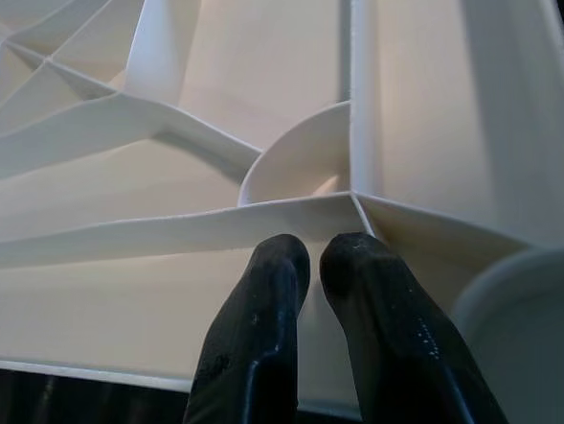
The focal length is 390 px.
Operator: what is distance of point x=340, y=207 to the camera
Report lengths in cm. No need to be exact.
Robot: 10
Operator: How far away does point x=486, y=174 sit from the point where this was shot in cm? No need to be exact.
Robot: 12
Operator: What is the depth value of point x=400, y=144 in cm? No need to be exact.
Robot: 13
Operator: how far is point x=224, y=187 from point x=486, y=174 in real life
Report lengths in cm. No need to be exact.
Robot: 10
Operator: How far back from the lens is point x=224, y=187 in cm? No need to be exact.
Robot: 16
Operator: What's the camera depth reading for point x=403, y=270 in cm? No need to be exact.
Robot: 7
